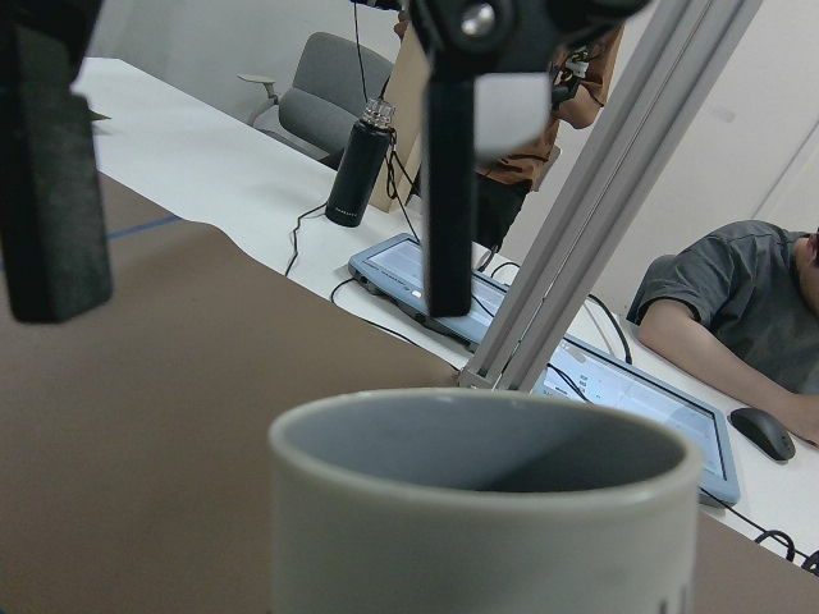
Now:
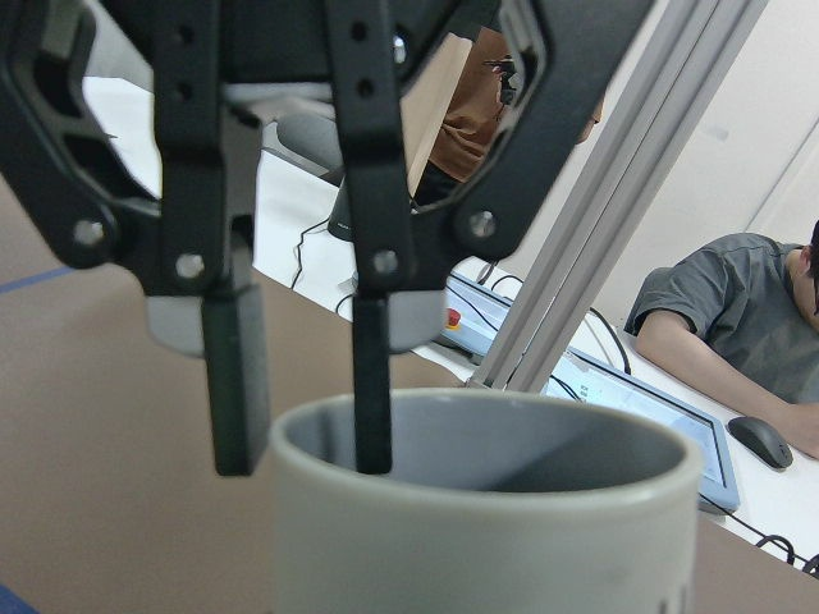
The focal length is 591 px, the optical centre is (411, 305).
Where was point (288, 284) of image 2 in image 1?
[282, 271]
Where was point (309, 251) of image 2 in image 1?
[305, 236]
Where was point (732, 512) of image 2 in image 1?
[731, 505]
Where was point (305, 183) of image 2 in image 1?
[304, 167]
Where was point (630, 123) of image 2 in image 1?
[632, 102]
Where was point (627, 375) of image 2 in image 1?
[628, 365]
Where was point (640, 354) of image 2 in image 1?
[642, 343]
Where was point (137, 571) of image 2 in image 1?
[108, 567]
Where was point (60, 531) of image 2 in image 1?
[29, 525]
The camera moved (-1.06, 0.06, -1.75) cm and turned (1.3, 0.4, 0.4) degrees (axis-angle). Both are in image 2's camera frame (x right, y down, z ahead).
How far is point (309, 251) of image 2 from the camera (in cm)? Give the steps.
In image 1: (305, 236)
Lens distortion: small
With the camera's turn undone = (305, 236) rotated by (-1.3, -0.4, -0.4) degrees = (301, 250)
Shift in x = 301 - 309 = -8 px, too small to triangulate
Depth ≈ 101.4 cm
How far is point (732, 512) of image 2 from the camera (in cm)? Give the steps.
In image 1: (731, 505)
Lens distortion: small
With the camera's turn undone = (731, 505) rotated by (-1.3, -0.4, -0.4) degrees = (730, 517)
Shift in y = 517 - 512 = 5 px, too small to triangulate
Depth ≈ 76.5 cm
